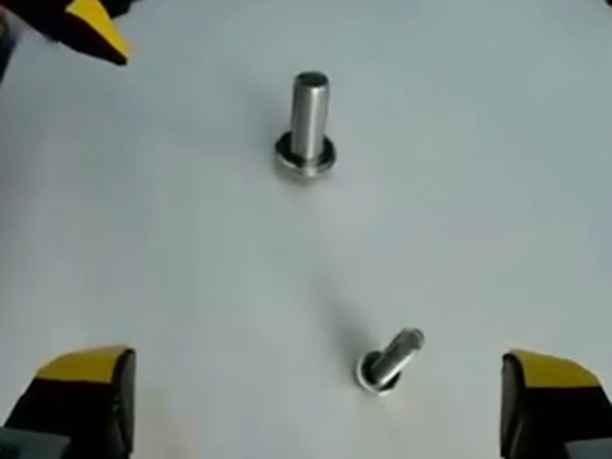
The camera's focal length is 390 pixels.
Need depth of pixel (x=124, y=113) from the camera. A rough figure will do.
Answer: 0.27 m
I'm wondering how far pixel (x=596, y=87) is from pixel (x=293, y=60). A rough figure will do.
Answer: 0.37 m
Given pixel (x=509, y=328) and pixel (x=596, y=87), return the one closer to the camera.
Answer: pixel (x=509, y=328)
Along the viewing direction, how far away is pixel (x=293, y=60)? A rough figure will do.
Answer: 0.32 m
